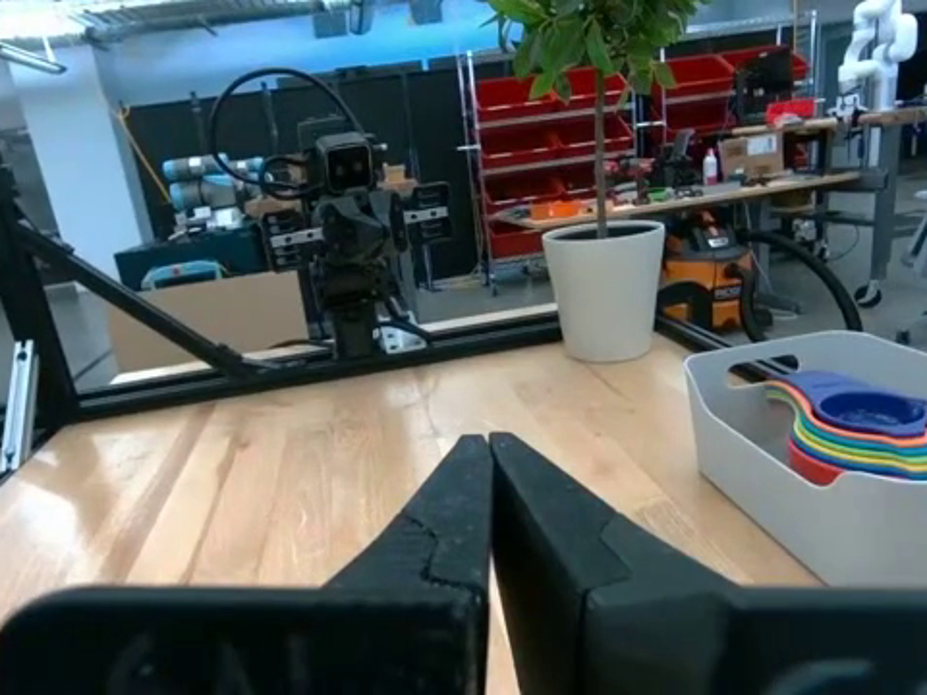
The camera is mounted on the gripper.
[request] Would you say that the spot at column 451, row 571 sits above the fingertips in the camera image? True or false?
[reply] False.
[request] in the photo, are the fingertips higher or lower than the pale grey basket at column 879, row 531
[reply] Higher.
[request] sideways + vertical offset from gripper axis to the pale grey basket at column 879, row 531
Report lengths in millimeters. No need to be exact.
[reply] 202 right and 124 down
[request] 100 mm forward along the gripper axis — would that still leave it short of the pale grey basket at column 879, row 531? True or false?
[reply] True.
